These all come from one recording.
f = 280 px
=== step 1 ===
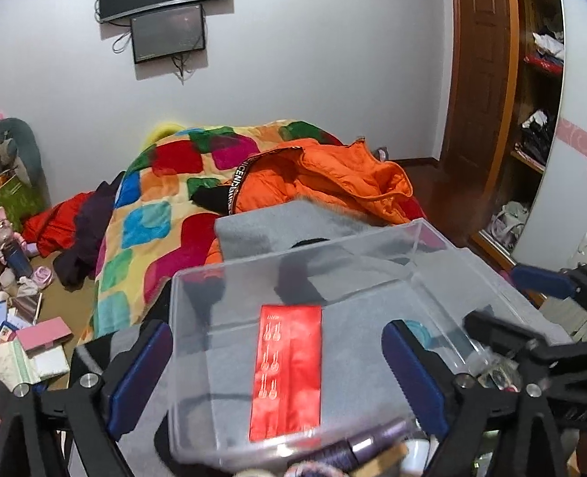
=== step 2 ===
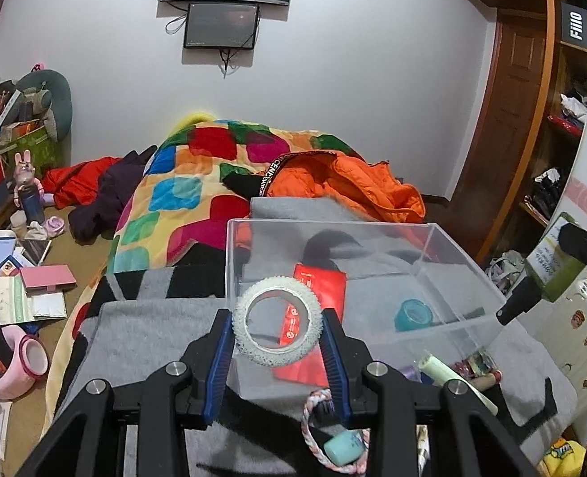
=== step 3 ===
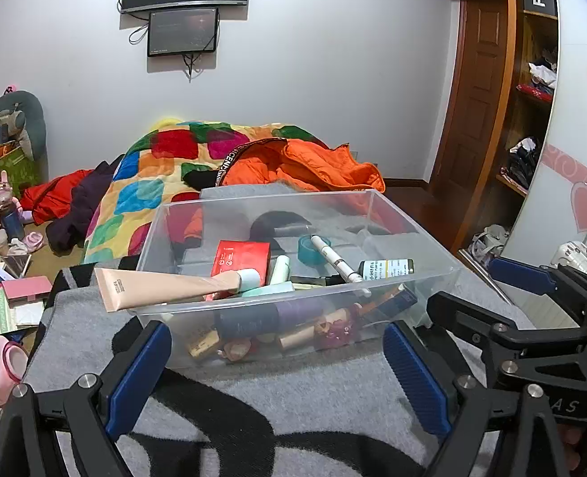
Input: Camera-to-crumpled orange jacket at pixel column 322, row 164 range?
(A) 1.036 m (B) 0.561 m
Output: B
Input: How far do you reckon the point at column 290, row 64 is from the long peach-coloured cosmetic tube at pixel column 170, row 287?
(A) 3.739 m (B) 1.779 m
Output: B
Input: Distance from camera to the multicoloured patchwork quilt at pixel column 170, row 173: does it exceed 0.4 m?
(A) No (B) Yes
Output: B
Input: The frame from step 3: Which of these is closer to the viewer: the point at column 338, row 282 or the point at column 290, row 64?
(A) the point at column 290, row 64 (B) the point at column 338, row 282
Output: B
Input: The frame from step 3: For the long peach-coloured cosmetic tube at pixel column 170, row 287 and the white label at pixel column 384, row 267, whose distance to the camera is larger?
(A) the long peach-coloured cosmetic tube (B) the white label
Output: B
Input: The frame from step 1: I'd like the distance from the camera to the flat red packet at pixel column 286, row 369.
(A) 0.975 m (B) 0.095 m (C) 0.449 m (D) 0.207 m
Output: D
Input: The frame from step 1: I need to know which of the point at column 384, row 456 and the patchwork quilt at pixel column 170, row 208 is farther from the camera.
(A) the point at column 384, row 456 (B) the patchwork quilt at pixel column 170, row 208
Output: B
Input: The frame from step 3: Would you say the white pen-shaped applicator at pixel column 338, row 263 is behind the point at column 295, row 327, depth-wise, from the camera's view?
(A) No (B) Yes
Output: B
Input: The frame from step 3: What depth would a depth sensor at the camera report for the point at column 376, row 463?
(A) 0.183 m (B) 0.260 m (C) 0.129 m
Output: C
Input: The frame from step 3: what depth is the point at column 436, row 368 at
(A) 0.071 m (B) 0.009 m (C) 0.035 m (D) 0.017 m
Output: A
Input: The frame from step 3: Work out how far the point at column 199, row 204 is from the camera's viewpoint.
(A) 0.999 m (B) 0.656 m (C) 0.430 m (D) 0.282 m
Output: D
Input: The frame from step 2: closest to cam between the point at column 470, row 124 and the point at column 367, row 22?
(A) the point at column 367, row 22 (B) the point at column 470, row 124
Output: A
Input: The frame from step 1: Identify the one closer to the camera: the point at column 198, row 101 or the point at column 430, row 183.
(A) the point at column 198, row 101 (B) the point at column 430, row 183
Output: A
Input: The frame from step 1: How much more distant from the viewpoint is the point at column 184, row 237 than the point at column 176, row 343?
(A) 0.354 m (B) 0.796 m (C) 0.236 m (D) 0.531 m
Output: A
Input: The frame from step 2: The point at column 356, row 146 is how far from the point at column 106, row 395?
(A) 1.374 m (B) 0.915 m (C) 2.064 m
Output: C
